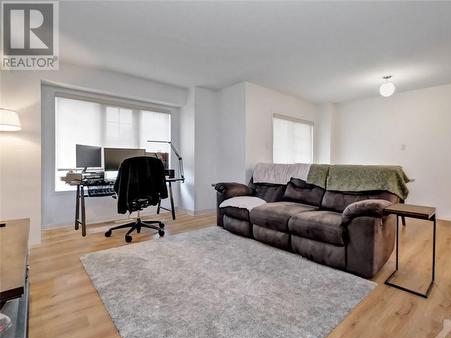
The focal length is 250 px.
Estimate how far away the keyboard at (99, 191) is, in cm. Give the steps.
Edge pixels: (85, 191), (114, 189)
Real size ≈ 40.7 cm
Size in pixels = √((114 - 85)² + (191 - 189)²) = 29 px
Distance from the camera = focal length × real size / size in pixels = 250 × 40.7 / 29 = 350.9 cm
